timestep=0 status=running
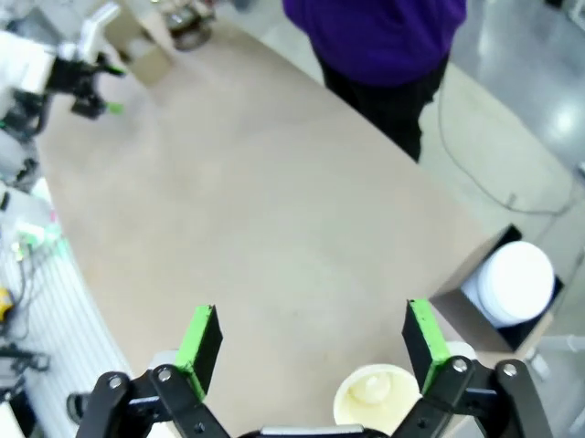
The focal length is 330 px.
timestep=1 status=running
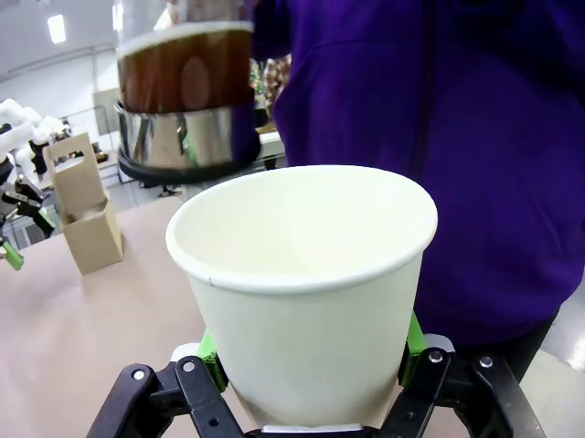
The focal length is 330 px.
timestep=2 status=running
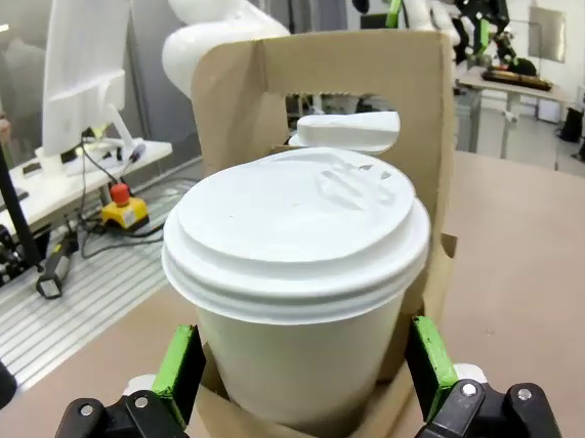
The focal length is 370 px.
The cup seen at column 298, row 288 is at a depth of 0.08 metres.
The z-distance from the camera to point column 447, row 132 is 0.14 metres.
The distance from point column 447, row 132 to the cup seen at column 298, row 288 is 0.10 metres.
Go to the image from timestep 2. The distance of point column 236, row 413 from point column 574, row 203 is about 0.57 metres.
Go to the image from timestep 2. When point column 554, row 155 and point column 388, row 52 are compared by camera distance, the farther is point column 554, row 155.
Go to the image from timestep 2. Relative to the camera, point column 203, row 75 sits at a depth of 0.15 metres.
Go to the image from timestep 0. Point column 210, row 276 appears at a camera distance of 0.52 metres.
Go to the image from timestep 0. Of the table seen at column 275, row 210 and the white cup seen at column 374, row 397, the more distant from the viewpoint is the table.
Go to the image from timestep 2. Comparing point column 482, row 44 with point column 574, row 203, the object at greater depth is point column 574, row 203.
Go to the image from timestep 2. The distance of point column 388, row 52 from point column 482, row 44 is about 0.25 metres.
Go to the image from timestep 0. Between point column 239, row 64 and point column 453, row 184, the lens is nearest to point column 239, row 64.
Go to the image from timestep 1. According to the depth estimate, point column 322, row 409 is 0.09 metres from the camera.
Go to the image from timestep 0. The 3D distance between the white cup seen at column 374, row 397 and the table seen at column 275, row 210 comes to 0.33 metres.
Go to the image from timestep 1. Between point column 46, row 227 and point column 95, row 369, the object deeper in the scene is point column 46, row 227.
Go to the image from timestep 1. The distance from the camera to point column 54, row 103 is 4.64 metres.
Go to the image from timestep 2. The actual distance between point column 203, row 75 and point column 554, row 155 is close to 4.08 metres.
